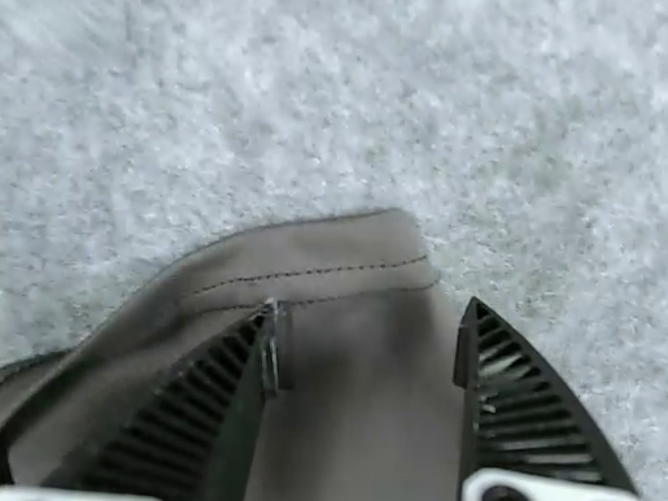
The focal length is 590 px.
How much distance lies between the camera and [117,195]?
0.143 metres

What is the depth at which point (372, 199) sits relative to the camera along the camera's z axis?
14.7cm

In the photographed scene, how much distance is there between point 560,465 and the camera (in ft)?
0.279

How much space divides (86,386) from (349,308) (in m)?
0.068

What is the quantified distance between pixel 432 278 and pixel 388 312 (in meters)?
0.015

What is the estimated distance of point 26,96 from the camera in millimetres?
131

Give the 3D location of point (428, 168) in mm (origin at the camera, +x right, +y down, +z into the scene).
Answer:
(23, -20, 145)

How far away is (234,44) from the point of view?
0.424 feet

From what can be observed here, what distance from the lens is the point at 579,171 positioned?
149 mm

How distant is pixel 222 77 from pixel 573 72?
81 millimetres

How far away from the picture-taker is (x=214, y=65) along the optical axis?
131 millimetres

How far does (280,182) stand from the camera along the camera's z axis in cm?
14.4

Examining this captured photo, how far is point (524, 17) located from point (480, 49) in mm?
11

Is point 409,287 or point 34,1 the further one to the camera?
point 409,287

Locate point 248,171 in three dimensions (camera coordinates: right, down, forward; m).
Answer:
(-0.021, -0.019, 0.142)

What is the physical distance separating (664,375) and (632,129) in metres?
0.078

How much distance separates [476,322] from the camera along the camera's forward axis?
12.0cm

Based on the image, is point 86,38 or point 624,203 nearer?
point 86,38

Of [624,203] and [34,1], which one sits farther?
[624,203]

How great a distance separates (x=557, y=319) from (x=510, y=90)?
0.220 feet

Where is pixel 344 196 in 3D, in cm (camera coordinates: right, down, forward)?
(0.3, -1.3, 14.6)
